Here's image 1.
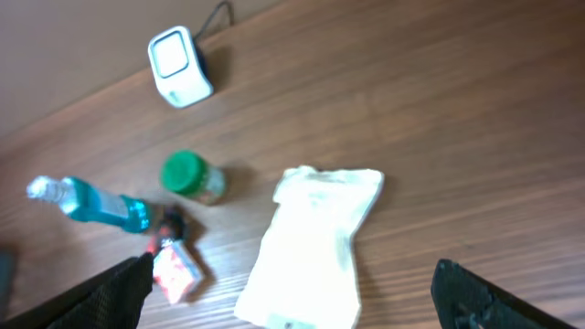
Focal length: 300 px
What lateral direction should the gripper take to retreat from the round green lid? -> Right.
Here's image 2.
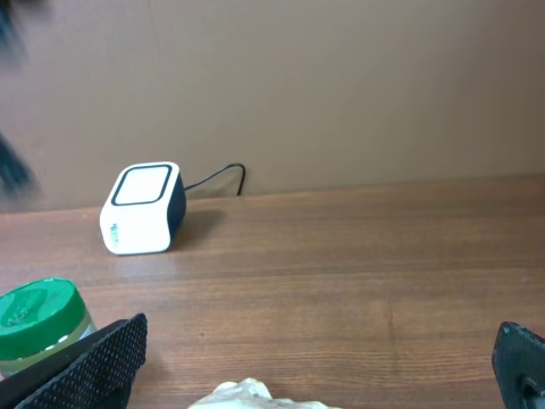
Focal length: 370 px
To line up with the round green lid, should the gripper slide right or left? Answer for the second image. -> Left.
